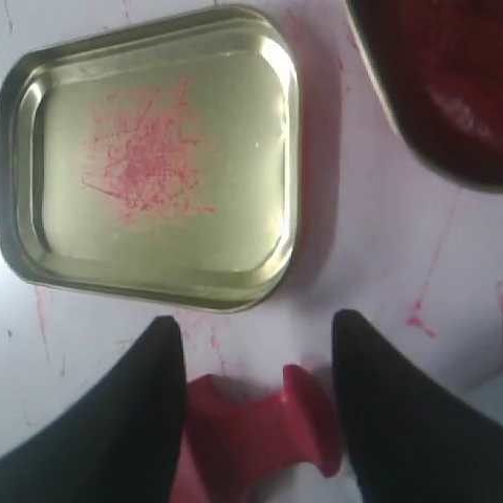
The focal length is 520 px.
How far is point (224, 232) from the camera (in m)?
0.164
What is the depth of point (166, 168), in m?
0.178
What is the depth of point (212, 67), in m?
0.167
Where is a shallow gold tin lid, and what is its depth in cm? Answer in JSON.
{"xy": [147, 140], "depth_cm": 18.4}
